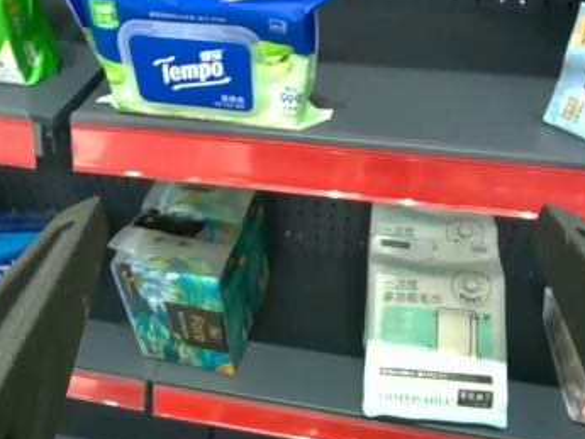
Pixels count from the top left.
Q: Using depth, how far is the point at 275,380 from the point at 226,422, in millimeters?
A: approx. 81 mm
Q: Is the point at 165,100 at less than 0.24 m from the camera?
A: nope
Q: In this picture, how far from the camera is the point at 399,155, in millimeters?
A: approx. 426 mm
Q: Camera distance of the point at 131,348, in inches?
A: approx. 29.2 in
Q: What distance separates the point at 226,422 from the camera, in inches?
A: approx. 27.2 in
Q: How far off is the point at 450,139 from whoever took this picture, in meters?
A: approx. 0.432 m
